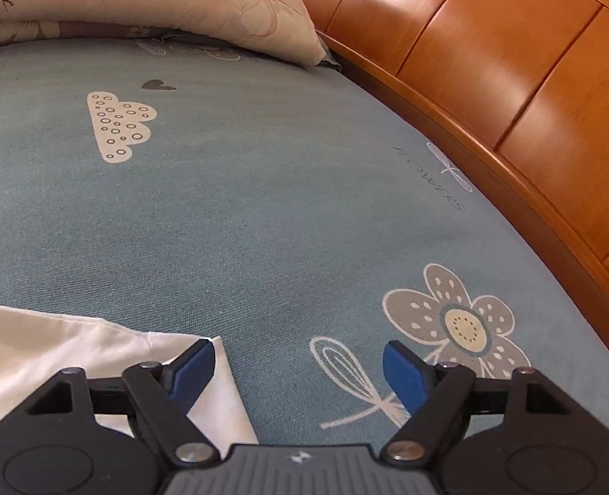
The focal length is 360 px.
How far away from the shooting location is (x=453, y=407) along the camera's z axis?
7.7 centimetres

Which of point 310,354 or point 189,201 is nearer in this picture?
point 310,354

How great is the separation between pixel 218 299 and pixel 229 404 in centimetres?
6.6

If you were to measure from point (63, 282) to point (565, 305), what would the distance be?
0.559 metres

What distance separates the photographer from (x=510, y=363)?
10.67 inches

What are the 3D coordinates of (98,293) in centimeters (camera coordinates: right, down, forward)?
(-11.2, 2.4, 17.1)

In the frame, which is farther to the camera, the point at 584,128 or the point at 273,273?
the point at 584,128

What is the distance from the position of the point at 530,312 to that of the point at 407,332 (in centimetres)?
20.0

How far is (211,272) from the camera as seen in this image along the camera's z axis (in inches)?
8.51

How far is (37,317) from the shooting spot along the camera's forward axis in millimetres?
136

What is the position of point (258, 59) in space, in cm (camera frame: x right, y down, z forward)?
(-8.1, -34.2, 58.6)

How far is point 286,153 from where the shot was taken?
1.181 ft

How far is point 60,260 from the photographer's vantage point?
17.2 cm

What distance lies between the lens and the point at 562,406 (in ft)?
0.210

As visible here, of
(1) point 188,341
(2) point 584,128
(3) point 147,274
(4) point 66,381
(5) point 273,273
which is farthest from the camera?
(2) point 584,128

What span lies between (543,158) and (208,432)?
58.5cm

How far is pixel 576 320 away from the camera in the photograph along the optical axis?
1.291ft

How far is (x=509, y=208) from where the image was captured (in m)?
0.517

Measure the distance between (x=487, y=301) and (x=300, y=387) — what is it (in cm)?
23.0

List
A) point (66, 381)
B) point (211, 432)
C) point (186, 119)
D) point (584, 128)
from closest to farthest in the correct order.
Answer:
point (66, 381), point (211, 432), point (186, 119), point (584, 128)

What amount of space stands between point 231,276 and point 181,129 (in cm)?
17.6

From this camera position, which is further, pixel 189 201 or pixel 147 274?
pixel 189 201

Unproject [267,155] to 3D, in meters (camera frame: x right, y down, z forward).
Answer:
(-0.036, -0.090, 0.343)
